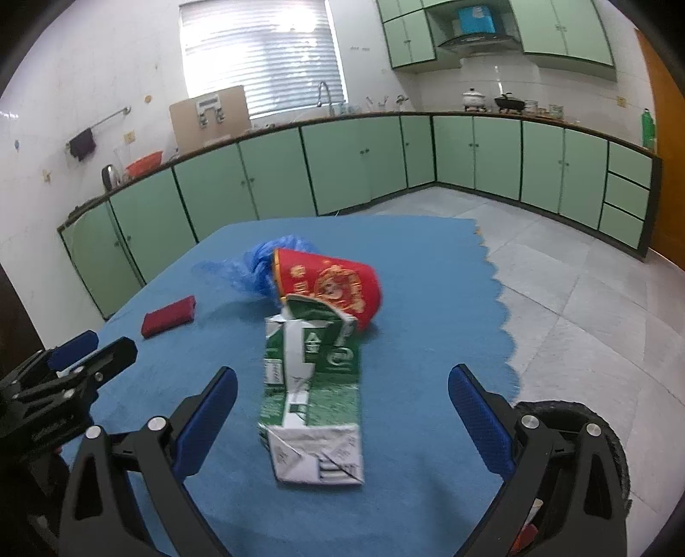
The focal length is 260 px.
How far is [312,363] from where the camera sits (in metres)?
0.179

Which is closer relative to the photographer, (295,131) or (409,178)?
(295,131)

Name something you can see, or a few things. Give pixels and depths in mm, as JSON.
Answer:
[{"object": "tipped red paper cup", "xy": [334, 285], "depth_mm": 214}, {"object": "flattened green-and-white carton", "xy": [313, 394], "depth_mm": 177}]

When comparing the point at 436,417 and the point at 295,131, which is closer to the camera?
the point at 436,417

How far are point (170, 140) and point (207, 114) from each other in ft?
1.330

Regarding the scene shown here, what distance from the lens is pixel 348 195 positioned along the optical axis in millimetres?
1932

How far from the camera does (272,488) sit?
0.413ft

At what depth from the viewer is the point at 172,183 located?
1213 mm

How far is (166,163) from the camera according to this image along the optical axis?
1145 millimetres

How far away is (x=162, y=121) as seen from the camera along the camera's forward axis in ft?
4.270

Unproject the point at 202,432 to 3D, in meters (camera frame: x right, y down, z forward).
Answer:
(-0.049, 0.048, 0.072)

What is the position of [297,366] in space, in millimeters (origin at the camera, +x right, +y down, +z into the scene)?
(-33, 53, 180)

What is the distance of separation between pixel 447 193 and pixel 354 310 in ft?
7.689

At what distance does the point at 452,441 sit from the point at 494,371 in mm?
64

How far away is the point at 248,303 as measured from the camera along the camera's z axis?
29.7 centimetres

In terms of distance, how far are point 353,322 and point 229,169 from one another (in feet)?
5.282

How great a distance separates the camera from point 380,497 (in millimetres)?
115
